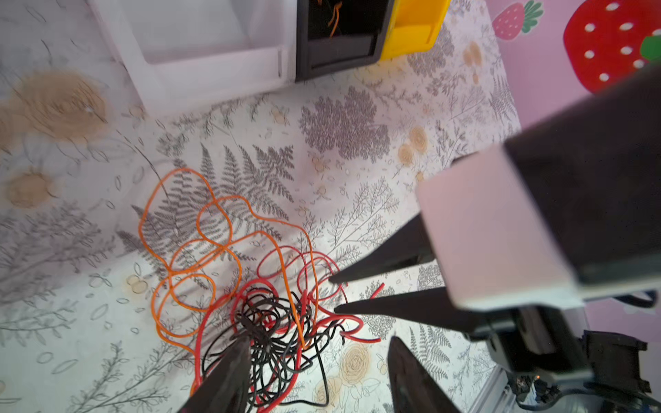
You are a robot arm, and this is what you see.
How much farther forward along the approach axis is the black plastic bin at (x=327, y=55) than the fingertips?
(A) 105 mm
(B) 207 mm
(B) 207 mm
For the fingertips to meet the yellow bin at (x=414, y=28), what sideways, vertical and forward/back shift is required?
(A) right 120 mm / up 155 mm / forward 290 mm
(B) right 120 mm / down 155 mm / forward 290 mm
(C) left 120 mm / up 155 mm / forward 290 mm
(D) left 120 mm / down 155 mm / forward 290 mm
(A) right 120 mm / up 155 mm / forward 290 mm
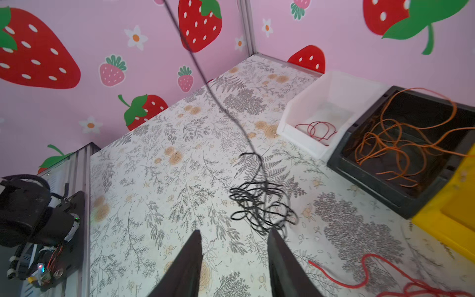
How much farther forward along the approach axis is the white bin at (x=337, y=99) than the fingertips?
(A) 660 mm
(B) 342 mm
(B) 342 mm
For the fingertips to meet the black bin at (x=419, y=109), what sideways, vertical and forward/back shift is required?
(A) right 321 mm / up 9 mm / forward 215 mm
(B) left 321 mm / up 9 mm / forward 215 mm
(A) right 321 mm / up 9 mm / forward 215 mm
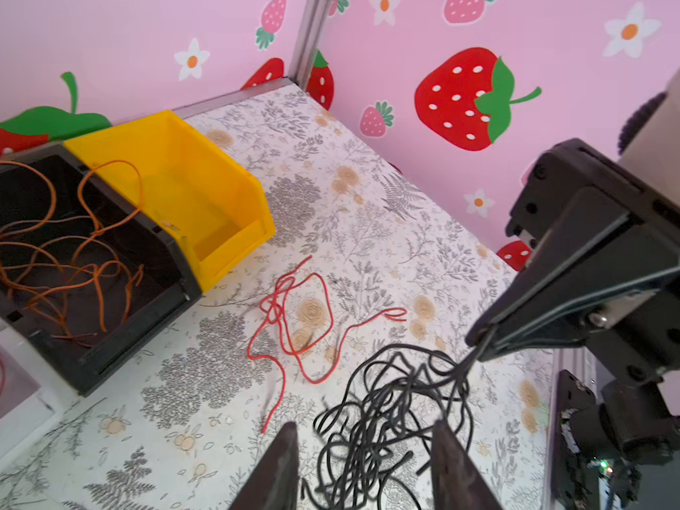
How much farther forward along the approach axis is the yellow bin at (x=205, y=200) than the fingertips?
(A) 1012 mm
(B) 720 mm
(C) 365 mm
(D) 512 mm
(C) 365 mm
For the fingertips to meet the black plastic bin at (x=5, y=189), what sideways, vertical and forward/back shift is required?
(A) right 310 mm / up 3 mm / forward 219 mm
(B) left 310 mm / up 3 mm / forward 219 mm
(B) left 310 mm / up 3 mm / forward 219 mm
